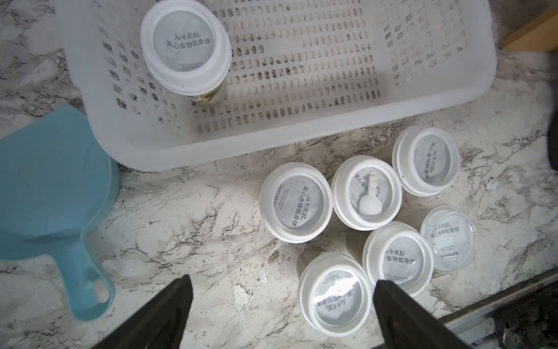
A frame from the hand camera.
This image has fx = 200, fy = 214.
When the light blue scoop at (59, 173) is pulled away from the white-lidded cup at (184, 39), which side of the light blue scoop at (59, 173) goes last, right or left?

Right.

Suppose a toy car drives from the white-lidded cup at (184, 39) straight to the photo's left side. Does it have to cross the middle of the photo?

No.

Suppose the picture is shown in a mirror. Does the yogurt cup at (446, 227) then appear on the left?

Yes.

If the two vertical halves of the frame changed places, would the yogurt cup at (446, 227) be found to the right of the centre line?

No.

